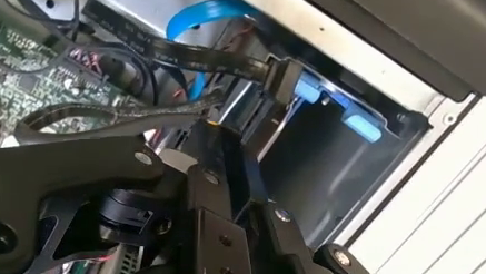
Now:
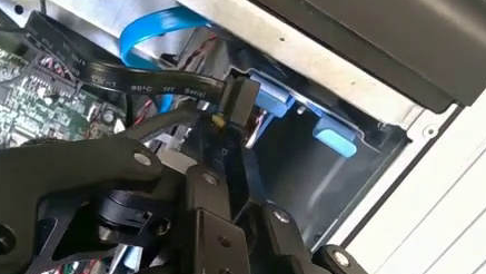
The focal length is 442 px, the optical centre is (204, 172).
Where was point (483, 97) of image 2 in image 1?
[485, 103]
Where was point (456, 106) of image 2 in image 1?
[474, 96]
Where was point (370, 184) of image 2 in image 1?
[392, 167]
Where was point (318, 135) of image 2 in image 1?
[347, 120]
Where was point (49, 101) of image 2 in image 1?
[75, 92]
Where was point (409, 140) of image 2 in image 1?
[430, 127]
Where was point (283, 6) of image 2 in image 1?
out of view
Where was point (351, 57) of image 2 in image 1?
[383, 47]
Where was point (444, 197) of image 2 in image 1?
[446, 198]
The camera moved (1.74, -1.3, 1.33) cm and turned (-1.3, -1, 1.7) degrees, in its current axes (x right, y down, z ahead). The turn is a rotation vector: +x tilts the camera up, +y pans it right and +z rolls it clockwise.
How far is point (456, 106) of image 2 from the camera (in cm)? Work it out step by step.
In image 1: (474, 96)
Lens distortion: small
Without the rotation = (474, 96) rotated by (1.3, 1, -1.7) degrees = (483, 77)
Disparity in y = 77 − 106 = -29 px
Pixels from centre = 77 − 172 = -95 px
Depth = (focal length × move down − pixels from centre × move ahead) / disparity = (442 × (-1.3) − (-95) × 1.33) / (-29) = (-574.6 − (-126.35)) / (-29) = -448.25 / (-29) = 15.5 cm
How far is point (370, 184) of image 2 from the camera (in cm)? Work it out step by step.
In image 1: (392, 167)
Lens distortion: small
Without the rotation = (392, 167) rotated by (1.3, 1, -1.7) degrees = (401, 151)
Disparity in y = 151 − 184 = -33 px
Pixels from centre = 151 − 172 = -21 px
Depth = (focal length × move down − pixels from centre × move ahead) / disparity = (442 × (-1.3) − (-21) × 1.33) / (-33) = (-574.6 − (-27.93)) / (-33) = -546.67 / (-33) = 16.6 cm
